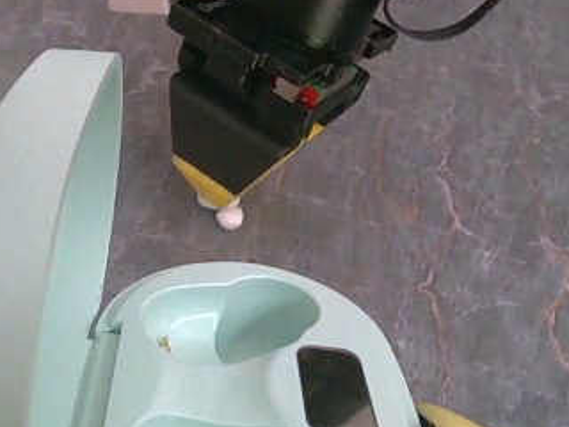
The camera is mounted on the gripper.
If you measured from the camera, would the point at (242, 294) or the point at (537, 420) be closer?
The point at (242, 294).

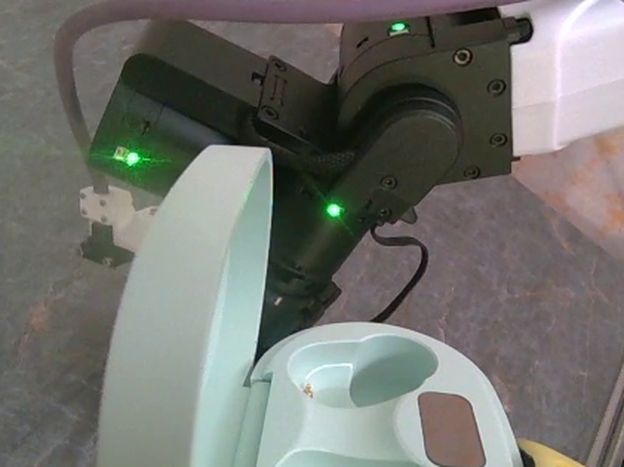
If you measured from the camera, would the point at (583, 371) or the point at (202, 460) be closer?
The point at (202, 460).

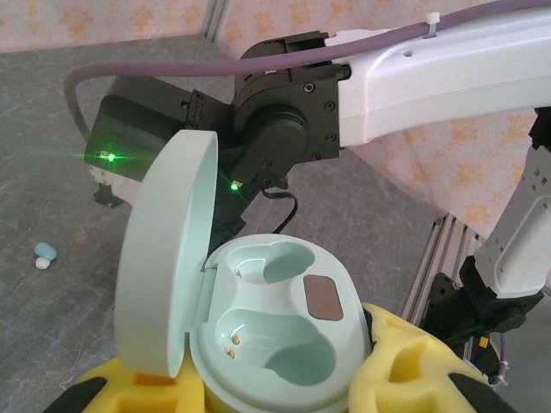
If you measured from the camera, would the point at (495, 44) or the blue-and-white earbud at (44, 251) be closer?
The point at (495, 44).

